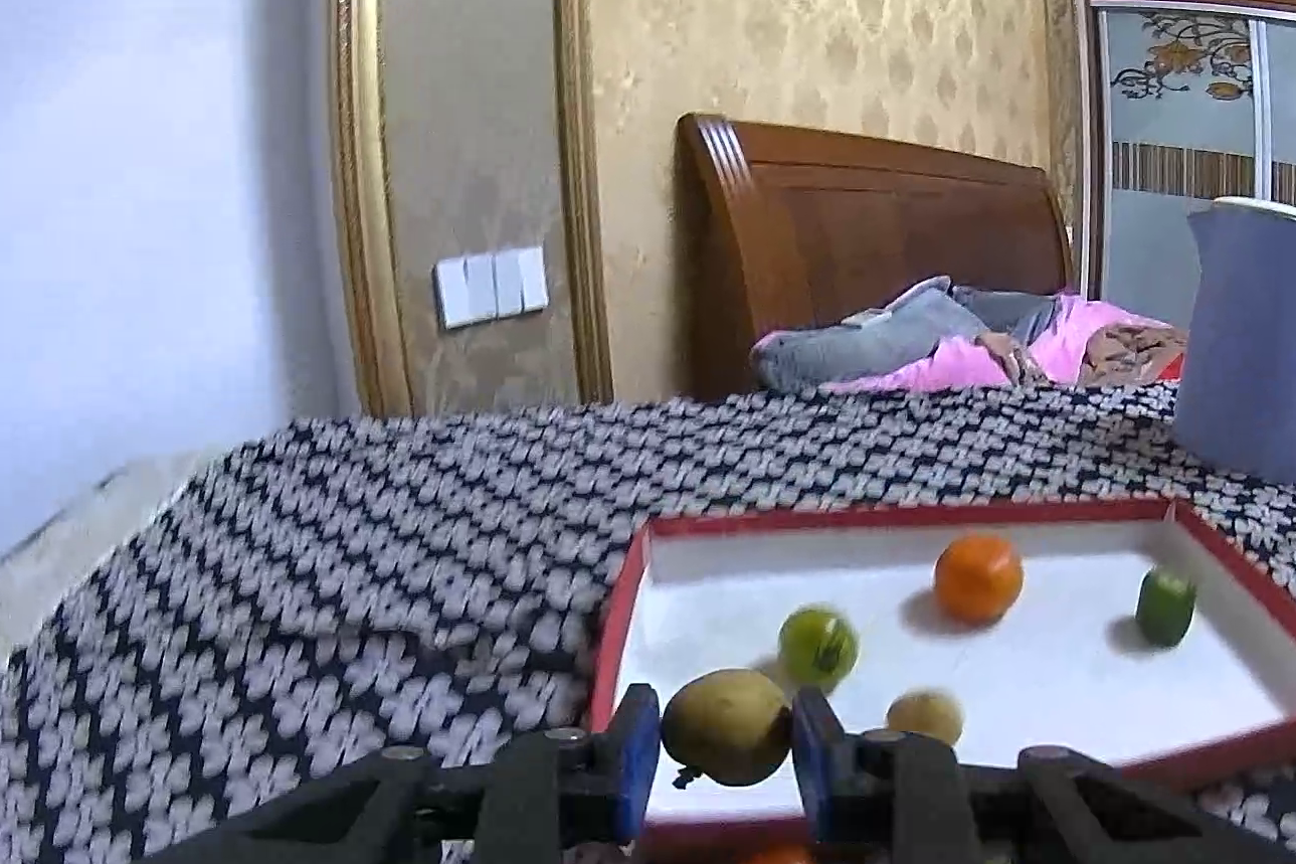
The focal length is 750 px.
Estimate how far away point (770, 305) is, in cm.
127.5
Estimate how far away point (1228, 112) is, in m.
2.484
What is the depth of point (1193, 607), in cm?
31.4
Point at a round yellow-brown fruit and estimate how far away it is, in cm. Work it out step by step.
Location: (728, 726)
Edge pixels: (724, 669), (727, 785)
Size in the image = sqrt((727 - 724)^2 + (785 - 669)^2) = 116 px
Physical size: about 2.1 cm
Distance = focal length * physical size / size in the image = 750 * 2.1 / 116 = 13.6 cm
